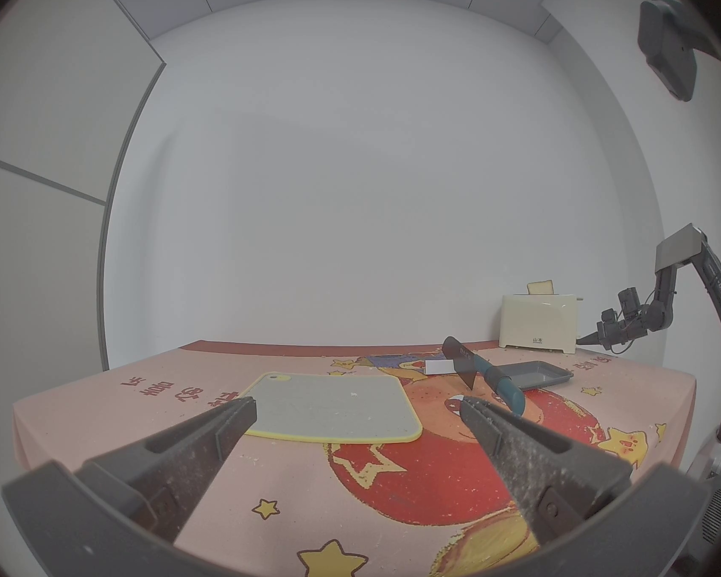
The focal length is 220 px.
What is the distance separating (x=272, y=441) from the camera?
198 millimetres

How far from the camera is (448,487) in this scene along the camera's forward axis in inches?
5.44

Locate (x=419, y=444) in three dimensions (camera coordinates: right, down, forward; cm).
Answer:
(6.5, 16.8, 20.4)

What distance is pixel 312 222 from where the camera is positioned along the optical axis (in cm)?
67.0

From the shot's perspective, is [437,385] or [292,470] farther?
[437,385]

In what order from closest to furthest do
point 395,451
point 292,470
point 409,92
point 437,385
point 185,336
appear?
point 292,470 → point 395,451 → point 437,385 → point 185,336 → point 409,92

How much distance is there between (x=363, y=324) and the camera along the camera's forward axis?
67.1 centimetres

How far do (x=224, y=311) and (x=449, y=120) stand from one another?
108.8 centimetres

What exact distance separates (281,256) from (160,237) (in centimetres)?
51.4

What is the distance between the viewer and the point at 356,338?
0.67m

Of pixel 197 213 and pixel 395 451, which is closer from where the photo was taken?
pixel 395 451

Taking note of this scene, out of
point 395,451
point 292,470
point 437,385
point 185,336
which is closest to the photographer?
point 292,470

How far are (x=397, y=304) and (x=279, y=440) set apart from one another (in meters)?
0.53

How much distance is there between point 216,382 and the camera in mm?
334

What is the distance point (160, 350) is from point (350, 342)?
2.360 ft

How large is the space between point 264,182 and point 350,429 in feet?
2.46

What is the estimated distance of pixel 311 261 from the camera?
0.67 meters

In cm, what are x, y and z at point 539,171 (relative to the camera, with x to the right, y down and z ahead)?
(77.4, -50.3, 73.0)

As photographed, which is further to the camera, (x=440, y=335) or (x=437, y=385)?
(x=440, y=335)

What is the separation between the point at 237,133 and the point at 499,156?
102.5cm

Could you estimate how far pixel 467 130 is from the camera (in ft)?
2.35

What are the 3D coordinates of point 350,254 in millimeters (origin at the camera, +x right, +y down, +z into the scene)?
(-30, -105, 675)

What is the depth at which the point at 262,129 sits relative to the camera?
0.67m
